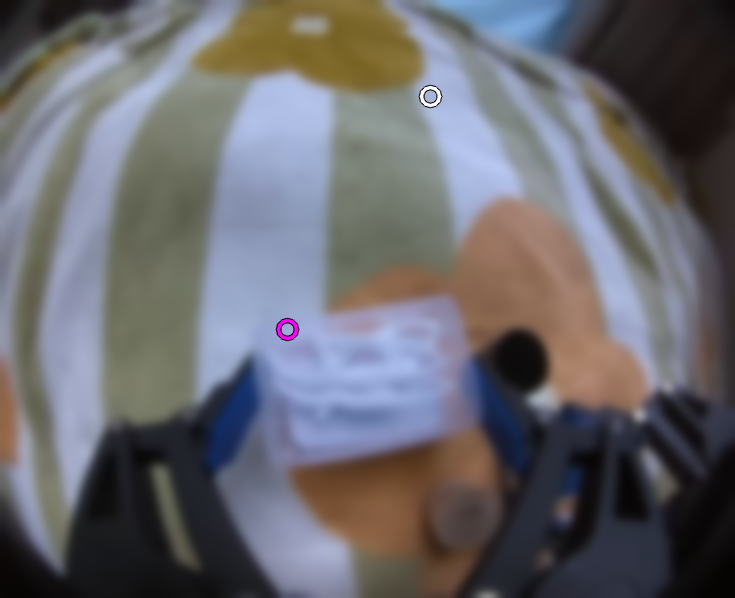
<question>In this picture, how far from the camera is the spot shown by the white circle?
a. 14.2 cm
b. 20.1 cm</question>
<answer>b. 20.1 cm</answer>
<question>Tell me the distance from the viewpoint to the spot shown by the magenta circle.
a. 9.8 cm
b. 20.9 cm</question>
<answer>a. 9.8 cm</answer>
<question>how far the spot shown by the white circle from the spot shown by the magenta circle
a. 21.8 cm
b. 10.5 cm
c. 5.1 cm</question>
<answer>a. 21.8 cm</answer>
